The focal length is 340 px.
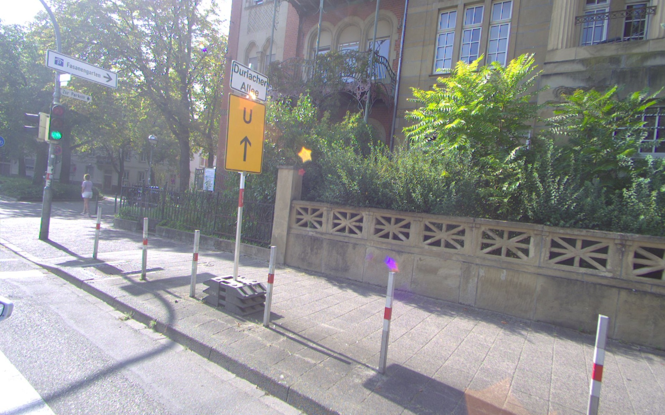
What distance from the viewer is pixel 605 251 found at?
491 cm

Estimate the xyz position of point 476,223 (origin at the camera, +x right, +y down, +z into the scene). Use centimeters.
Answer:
(226, 10, 542)

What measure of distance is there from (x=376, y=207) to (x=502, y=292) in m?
2.49

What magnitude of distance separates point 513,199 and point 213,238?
6.62 metres

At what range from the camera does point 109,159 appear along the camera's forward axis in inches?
2052

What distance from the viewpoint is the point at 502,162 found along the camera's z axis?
613 centimetres

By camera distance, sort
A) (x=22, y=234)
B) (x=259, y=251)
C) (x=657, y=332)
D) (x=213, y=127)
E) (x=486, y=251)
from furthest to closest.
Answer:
(x=213, y=127) > (x=22, y=234) > (x=259, y=251) > (x=486, y=251) > (x=657, y=332)

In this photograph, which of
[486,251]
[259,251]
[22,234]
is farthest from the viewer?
[22,234]

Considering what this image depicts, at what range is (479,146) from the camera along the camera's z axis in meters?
5.80

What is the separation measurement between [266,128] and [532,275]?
14.3 feet

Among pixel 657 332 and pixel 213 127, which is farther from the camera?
pixel 213 127

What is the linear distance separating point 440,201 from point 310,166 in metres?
3.33

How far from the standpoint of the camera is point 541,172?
5475 millimetres

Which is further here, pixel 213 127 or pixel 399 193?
pixel 213 127

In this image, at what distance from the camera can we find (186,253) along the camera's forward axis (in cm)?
779

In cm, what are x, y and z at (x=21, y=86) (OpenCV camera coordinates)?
(-1970, -790, 2158)

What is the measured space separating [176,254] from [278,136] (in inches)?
138

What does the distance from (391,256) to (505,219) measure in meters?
1.99

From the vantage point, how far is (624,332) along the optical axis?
14.7 ft

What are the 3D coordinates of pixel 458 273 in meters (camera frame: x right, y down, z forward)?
(2.02, 0.88, 5.56)

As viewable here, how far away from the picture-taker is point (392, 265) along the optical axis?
614cm

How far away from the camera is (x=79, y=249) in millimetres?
7381

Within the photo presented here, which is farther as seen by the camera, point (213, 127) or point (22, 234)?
point (213, 127)
